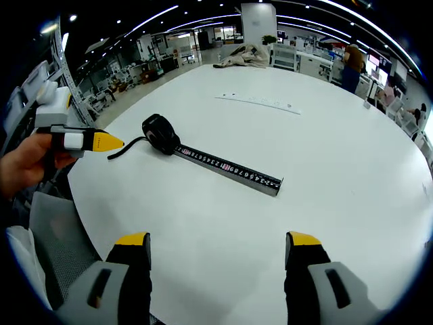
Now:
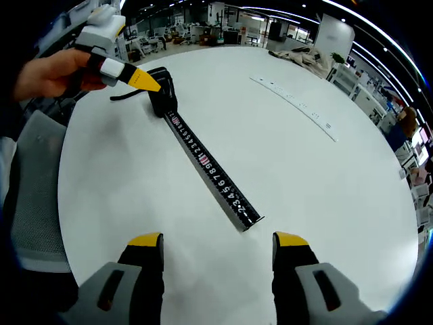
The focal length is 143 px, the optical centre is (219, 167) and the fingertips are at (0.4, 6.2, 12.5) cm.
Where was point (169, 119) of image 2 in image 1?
[180, 153]
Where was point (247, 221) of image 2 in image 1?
[275, 186]
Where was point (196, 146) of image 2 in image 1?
[215, 161]
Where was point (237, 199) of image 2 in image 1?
[261, 178]
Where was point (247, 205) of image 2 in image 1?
[269, 178]
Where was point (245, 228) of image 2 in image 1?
[276, 192]
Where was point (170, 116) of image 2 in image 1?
[179, 150]
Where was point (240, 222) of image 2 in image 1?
[271, 189]
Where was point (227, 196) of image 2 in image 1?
[255, 180]
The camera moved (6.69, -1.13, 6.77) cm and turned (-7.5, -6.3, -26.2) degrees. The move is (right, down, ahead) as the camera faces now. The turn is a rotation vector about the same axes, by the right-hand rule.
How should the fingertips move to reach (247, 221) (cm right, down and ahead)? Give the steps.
In image 1: (275, 186)
Lens distortion: small
Without the rotation = (275, 186) rotated by (7.5, 6.3, 26.2) degrees = (282, 195)
Disparity in x = 282 - 247 = 35 px
Pixels from centre = 282 - 219 = 63 px
Depth = (focal length * move right - pixels from centre * move ahead) / disparity = (143 * 6.69 - 63 * 6.77) / 35 = (956.67 - 426.51) / 35 = 530.16 / 35 = 15.1 cm
Right of the camera: about 3.2 cm
Down from the camera: about 6.1 cm
Offset = (right, down, depth) - fingertips = (3.2, 6.1, 15.1) - (0.4, 6.2, 12.5) = (2.8, -0.1, 2.6) cm
Would closing now pinch that exact spot? no
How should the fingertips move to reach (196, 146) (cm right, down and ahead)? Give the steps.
In image 1: (215, 161)
Lens distortion: small
Without the rotation = (215, 161) rotated by (7.5, 6.3, 26.2) degrees = (238, 145)
Disparity in x = 238 - 196 = 42 px
Pixels from centre = 238 - 219 = 19 px
Depth = (focal length * move right - pixels from centre * move ahead) / disparity = (143 * 6.69 - 19 * 6.77) / 42 = (956.67 - 128.63) / 42 = 828.04 / 42 = 19.7 cm
Right of the camera = (x - centre x) * depth / focal length = (196 - 219) * 19.7 / 143 = -3.2 cm
Down from the camera = (y - centre y) * depth / focal length = (146 - 167) * 19.7 / 143 = -2.9 cm
Offset = (right, down, depth) - fingertips = (-3.2, -2.9, 19.7) - (0.4, 6.2, 12.5) = (-3.6, -9.1, 7.2) cm
Would closing now pinch that exact spot? no
